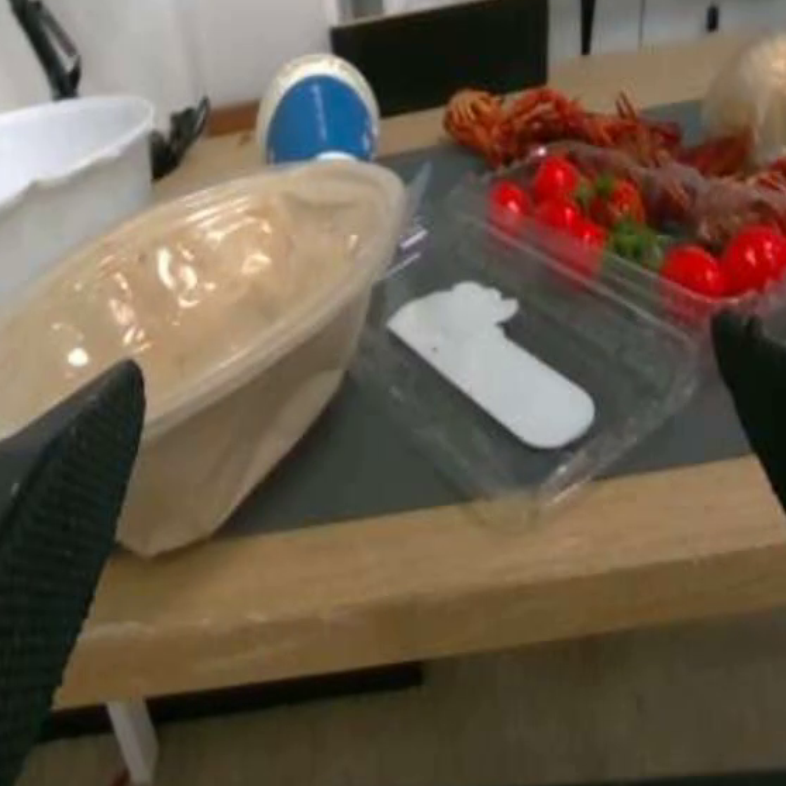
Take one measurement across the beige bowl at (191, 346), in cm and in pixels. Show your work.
True size ≈ 11.7 cm
Edge pixels: (86, 249), (295, 442)
Size in the image = √((295 - 86)² + (442 - 249)²) = 284 px
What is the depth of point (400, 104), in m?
0.730
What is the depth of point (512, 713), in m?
1.068
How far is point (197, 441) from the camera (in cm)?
22.4
